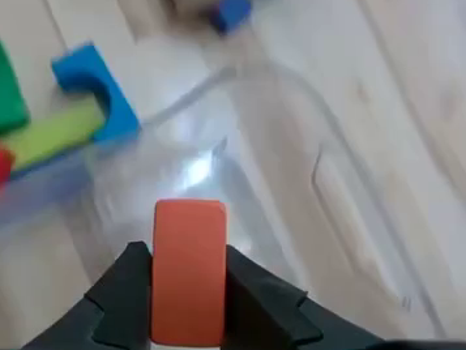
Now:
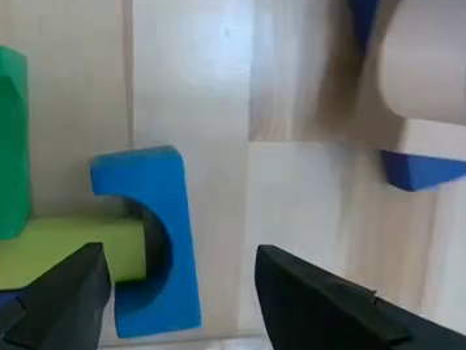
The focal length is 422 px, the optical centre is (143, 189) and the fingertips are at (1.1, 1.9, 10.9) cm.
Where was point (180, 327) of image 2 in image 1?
[129, 131]
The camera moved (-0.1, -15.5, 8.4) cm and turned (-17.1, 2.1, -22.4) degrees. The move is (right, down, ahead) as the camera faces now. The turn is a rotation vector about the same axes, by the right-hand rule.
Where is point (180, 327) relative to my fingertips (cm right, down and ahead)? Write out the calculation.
Match in image 1: (129, 131)
Lens distortion: small
Corrected for the turn = (129, 131) rotated by (17.1, -2.1, 22.4) degrees = (163, -8)
Parallax in y = -8 - 327 = -335 px
Pixels from centre = -8 - 189 = -197 px
Depth = (focal length · move down - pixels from centre · move ahead) / parallax = (422 · (-15.5) - (-197) · 8.4) / (-335) = (-6541 - (-1654.8)) / (-335) = -4886.2 / (-335) = 14.6 cm
Right of the camera = (x - centre x) · depth / focal length = (180 - 143) · 14.6 / 422 = 1.3 cm
Down from the camera = (y - centre y) · depth / focal length = (327 - 189) · 14.6 / 422 = 4.8 cm
Offset = (right, down, depth) - fingertips = (1.3, 4.8, 14.6) - (1.1, 1.9, 10.9) = (0.2, 2.9, 3.7) cm
Between the fingers? no
